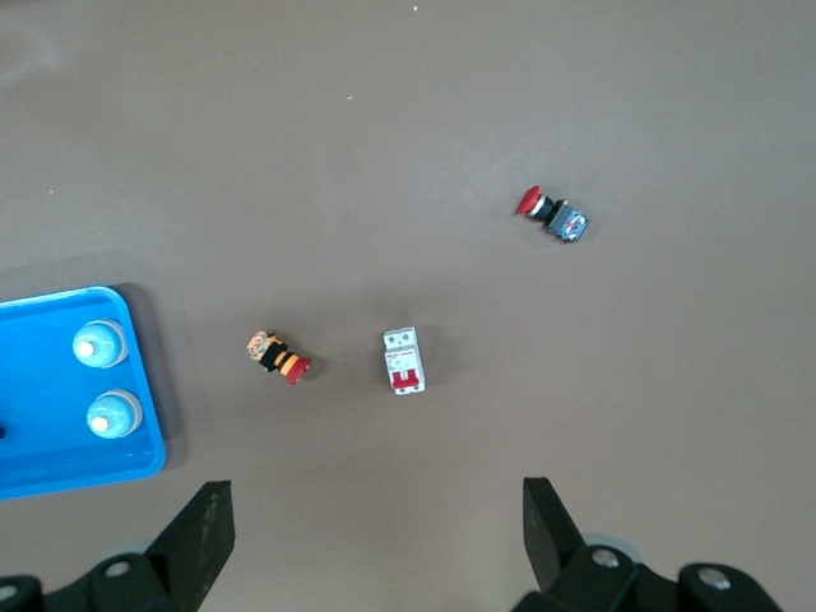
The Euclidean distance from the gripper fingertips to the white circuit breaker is 41.4 centimeters.
